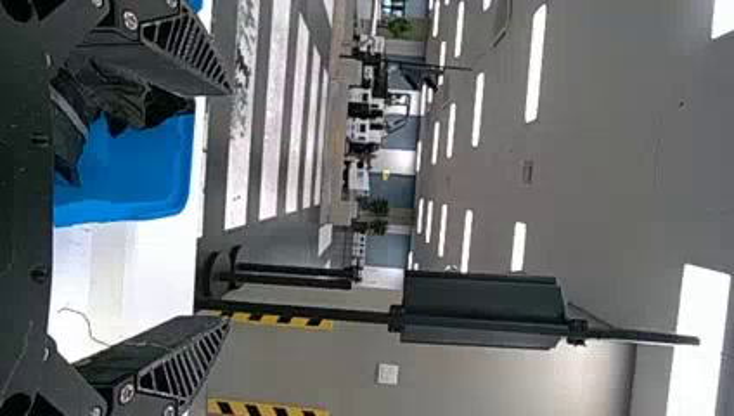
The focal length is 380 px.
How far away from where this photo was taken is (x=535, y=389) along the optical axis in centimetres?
227.5

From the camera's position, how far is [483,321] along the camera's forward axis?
1575 mm

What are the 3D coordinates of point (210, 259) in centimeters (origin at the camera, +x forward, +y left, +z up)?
(225.7, 95.1, -32.2)

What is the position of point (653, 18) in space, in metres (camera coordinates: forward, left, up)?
(2.371, -1.824, 1.199)

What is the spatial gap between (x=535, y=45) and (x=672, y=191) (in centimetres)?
266.5

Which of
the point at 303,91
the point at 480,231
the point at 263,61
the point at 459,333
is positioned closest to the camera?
the point at 459,333

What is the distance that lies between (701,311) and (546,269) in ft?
5.69

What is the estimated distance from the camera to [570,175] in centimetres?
324.7

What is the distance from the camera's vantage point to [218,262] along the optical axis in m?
2.32

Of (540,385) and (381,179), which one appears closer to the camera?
(540,385)

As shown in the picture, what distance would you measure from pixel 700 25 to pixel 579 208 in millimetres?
1467

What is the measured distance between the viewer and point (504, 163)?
4950mm

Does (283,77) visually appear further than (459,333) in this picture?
Yes

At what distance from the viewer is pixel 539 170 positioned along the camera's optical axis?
387.4cm

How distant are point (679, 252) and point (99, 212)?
8.558 feet

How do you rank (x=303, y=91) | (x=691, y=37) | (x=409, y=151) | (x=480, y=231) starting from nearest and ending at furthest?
1. (x=691, y=37)
2. (x=303, y=91)
3. (x=480, y=231)
4. (x=409, y=151)

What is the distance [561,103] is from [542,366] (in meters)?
2.43

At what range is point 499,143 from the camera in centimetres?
522.4

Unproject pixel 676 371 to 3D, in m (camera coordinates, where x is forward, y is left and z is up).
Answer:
(1.965, -1.630, -0.879)

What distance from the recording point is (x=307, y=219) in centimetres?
531.3

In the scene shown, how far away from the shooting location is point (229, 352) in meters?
2.32

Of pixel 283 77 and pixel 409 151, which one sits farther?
pixel 409 151

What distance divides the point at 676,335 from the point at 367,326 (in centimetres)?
150.3
